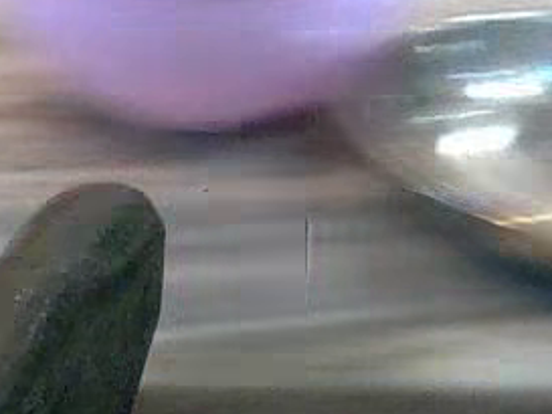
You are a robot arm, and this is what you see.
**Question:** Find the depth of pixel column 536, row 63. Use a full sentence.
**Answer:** Pixel column 536, row 63 lies at roughly 0.282 m from the camera.

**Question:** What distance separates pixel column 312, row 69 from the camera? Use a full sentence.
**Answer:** Pixel column 312, row 69 lies at roughly 0.252 m from the camera.

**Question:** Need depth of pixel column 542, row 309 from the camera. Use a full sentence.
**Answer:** Measured from the camera, pixel column 542, row 309 is 0.219 m away.

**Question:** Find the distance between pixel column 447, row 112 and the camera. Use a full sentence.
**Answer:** The camera is separated from pixel column 447, row 112 by 0.263 m.

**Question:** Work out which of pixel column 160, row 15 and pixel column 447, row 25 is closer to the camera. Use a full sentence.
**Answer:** Comparing pixel column 160, row 15 with pixel column 447, row 25, the nearer to the camera is pixel column 160, row 15.

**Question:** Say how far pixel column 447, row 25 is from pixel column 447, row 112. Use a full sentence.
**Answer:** Between pixel column 447, row 25 and pixel column 447, row 112, the distance is 0.034 m.

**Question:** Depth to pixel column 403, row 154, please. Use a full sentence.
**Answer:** The estimated depth of pixel column 403, row 154 from the camera is 0.247 m.

